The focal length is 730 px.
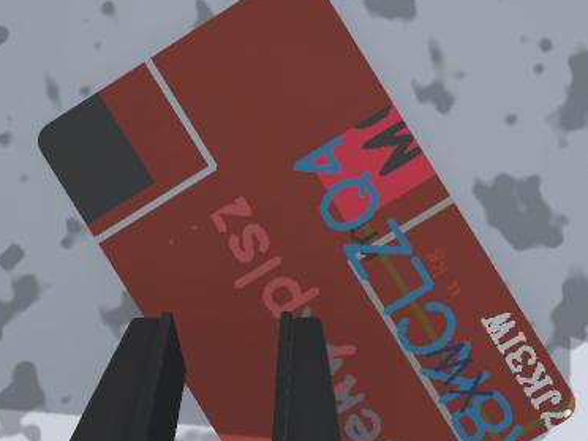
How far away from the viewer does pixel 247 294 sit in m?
0.12

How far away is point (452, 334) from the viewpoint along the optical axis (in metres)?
0.12

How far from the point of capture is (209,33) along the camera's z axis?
117 mm

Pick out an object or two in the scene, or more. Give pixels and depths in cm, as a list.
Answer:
- card [305, 222]: 12.0 cm

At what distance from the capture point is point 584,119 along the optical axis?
112mm

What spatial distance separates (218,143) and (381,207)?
2.9cm

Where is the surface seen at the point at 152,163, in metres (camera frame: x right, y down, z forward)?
(-0.023, -0.010, 0.122)

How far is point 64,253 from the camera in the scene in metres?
0.13

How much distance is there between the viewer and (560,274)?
11.7 cm

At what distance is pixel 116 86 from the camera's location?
0.12 meters

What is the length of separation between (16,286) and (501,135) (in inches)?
3.36

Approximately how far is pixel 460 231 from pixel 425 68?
0.03m

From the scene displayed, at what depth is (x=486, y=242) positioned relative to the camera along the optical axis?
0.12m

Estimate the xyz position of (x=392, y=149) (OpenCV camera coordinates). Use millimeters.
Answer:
(16, -12, 116)
